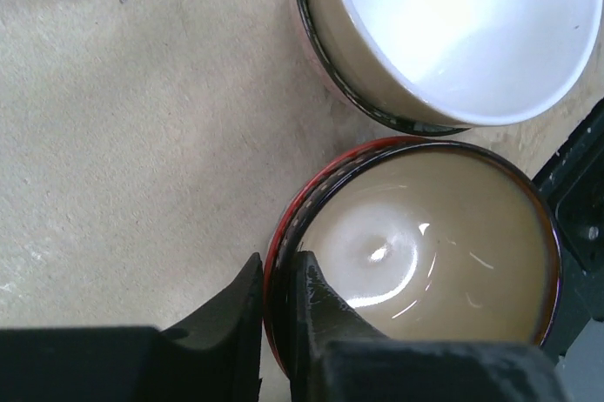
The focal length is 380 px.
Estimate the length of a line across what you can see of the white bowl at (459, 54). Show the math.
Physical size ≈ 9.2 cm
Edge pixels: (327, 55), (589, 55)
Size in the image = 589 - 327 = 262 px
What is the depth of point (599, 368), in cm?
28.7
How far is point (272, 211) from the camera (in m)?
0.188
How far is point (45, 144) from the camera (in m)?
0.151
